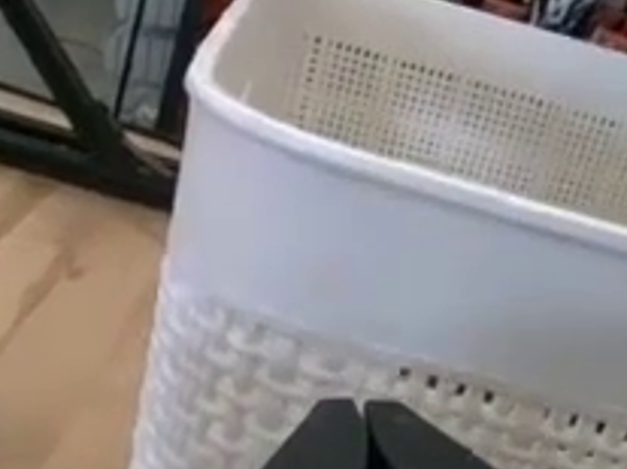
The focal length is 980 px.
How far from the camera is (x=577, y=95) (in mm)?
385

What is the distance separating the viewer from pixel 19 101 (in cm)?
79.7

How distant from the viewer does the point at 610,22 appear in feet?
6.79

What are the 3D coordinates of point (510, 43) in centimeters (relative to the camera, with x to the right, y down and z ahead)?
(7.4, -7.2, 38.2)

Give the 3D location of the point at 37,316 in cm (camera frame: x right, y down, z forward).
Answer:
(-14.4, 4.3, 50.4)

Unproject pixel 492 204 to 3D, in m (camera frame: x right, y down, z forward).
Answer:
(0.019, -0.003, 0.104)

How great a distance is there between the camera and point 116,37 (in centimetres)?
245.0

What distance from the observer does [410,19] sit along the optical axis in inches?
14.94

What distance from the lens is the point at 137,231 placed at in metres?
0.65

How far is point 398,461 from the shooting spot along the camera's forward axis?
87 millimetres

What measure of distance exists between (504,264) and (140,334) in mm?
429

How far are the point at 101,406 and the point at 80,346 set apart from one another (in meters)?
0.05

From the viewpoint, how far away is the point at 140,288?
0.57 meters

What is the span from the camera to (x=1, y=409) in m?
0.42

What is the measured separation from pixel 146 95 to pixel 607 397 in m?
2.44

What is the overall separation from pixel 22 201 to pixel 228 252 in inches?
22.19
